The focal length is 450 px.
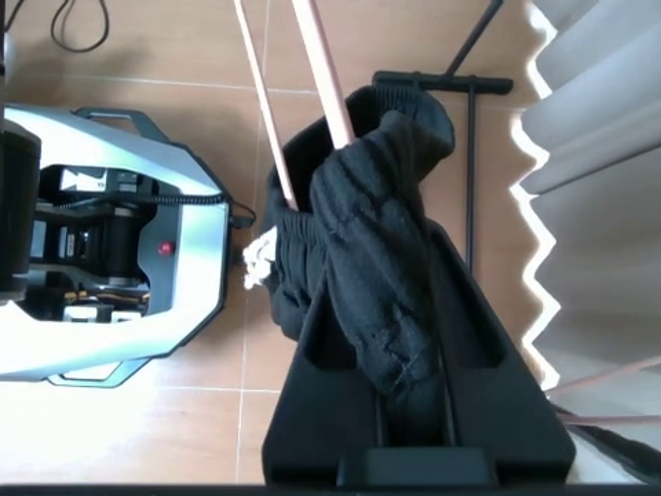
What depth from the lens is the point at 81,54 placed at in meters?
1.249

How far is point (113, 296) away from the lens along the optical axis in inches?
40.49

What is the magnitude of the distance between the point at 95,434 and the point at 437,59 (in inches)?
53.20

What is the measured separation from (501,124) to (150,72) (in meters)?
0.979

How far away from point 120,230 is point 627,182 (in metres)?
1.044

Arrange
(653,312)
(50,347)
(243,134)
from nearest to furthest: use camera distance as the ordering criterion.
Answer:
1. (653,312)
2. (50,347)
3. (243,134)

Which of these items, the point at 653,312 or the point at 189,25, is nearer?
the point at 653,312

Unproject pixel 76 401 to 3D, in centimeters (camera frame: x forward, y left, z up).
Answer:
(118.3, 65.9, -40.0)

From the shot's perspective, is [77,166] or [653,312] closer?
[653,312]

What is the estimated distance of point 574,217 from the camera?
101.6 cm

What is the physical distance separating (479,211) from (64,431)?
1.236 m

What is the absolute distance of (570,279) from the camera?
103.8cm

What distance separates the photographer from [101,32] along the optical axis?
1.255 meters

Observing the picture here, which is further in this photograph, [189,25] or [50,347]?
[189,25]

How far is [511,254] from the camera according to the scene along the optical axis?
117.2 cm

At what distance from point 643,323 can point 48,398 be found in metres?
1.384

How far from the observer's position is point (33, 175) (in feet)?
1.623

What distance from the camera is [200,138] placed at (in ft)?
4.082

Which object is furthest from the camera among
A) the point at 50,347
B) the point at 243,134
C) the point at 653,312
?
the point at 243,134

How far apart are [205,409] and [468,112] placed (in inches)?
41.87

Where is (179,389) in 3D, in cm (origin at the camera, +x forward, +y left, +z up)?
(118.5, 39.3, -37.0)

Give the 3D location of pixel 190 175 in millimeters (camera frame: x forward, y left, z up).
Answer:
(976, 299, 156)

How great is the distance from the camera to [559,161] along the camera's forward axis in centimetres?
107.2
